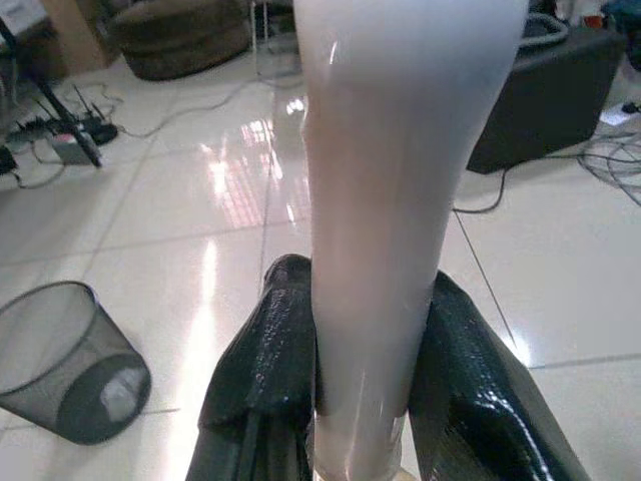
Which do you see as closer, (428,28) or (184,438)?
(428,28)

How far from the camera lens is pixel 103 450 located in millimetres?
762

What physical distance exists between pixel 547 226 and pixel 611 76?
467mm

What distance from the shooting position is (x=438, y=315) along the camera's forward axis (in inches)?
2.76

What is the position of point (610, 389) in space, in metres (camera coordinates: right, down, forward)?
(0.486, 0.252, 0.690)

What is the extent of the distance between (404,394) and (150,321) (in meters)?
0.986

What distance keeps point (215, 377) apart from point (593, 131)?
1399 millimetres

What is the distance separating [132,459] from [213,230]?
0.593m

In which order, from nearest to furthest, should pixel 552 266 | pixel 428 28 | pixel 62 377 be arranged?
1. pixel 428 28
2. pixel 62 377
3. pixel 552 266

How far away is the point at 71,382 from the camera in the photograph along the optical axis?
26.24 inches

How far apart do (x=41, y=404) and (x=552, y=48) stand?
1287 millimetres

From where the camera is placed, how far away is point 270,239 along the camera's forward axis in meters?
1.085

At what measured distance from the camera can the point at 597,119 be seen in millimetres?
1143

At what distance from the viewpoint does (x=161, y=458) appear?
0.737 metres

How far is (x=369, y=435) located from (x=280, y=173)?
4.112ft

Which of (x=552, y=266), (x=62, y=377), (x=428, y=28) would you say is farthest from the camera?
(x=552, y=266)

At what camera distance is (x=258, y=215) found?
116.8cm

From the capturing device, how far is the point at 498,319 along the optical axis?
0.811 m

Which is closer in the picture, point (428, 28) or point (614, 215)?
point (428, 28)

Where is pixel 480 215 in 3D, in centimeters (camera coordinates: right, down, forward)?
(39.1, -6.2, 102.0)

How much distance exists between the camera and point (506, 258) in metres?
0.912

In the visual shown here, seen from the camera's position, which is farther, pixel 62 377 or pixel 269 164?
pixel 269 164

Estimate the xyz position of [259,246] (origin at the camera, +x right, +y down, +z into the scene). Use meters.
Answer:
(-0.168, 0.014, 1.075)
